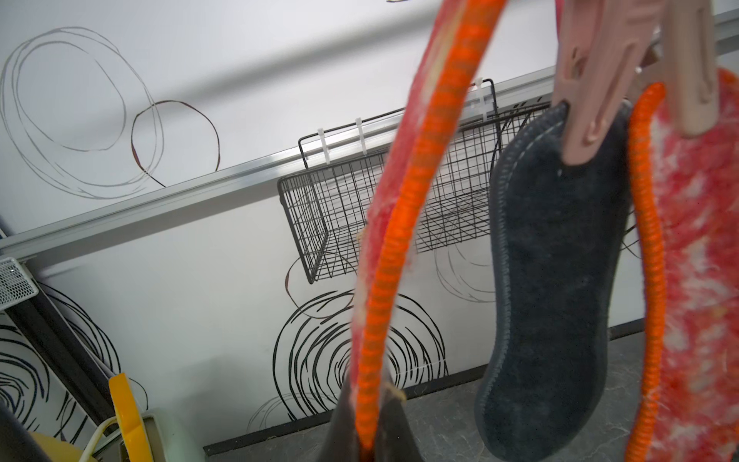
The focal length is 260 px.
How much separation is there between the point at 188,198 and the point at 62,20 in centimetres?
23.5

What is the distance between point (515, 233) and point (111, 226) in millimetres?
480

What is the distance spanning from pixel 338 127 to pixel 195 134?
204 mm

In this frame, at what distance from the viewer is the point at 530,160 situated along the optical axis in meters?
0.10

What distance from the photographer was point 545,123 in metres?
0.10

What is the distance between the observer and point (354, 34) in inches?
12.96

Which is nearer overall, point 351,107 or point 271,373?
point 351,107

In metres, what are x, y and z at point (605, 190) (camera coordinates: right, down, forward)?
(0.102, -0.017, 0.110)

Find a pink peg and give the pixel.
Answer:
(592, 100)

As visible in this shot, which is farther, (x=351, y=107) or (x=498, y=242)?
(x=351, y=107)

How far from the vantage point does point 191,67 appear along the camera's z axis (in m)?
0.33

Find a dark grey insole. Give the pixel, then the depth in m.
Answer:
(559, 279), 0.127 m

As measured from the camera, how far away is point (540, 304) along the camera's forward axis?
13.1cm

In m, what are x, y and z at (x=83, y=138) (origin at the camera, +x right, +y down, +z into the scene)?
(-0.385, -0.122, 0.350)

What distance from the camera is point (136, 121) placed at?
0.35m

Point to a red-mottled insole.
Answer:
[704, 260]

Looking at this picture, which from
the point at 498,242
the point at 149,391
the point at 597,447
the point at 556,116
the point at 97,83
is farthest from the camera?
the point at 149,391

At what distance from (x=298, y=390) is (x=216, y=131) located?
0.43 metres

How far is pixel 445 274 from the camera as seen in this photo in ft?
1.46

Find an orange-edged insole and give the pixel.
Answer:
[404,223]

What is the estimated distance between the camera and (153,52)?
0.32 m
